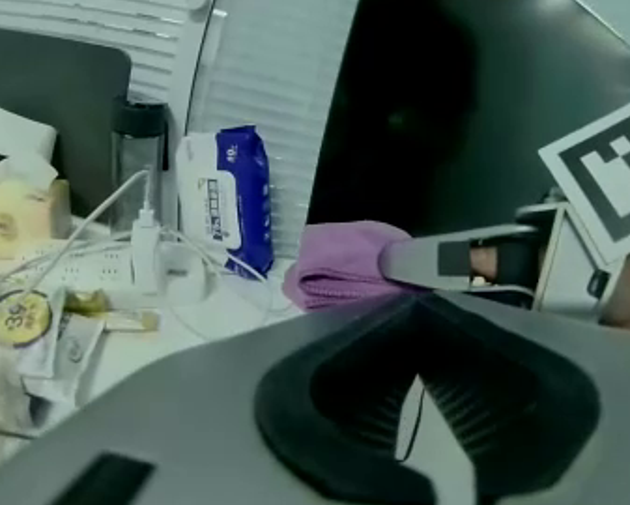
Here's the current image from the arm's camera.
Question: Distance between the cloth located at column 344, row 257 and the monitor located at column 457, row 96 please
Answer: 18.3 cm.

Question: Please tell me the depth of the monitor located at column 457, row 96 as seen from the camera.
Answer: 21.3 cm.

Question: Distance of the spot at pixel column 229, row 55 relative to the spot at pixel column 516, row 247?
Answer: 39.7 cm.

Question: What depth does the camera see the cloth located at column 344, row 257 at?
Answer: 20.6 cm.

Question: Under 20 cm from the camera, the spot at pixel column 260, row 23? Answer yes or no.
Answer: No.

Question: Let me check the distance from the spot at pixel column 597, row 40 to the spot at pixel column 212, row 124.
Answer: 54.0 cm.

